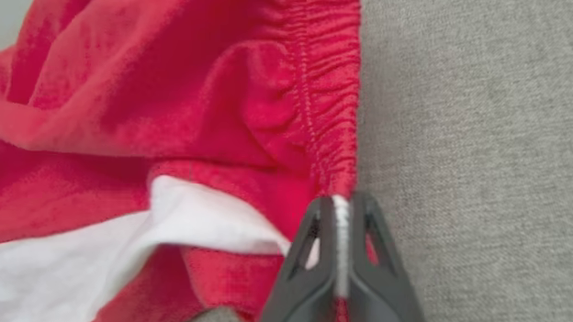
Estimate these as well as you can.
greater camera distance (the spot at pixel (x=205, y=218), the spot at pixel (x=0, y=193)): The spot at pixel (x=0, y=193)
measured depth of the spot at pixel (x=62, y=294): 15.9 centimetres
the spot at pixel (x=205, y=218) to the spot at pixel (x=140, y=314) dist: 4.6 centimetres
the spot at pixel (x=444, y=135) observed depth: 13.6 centimetres
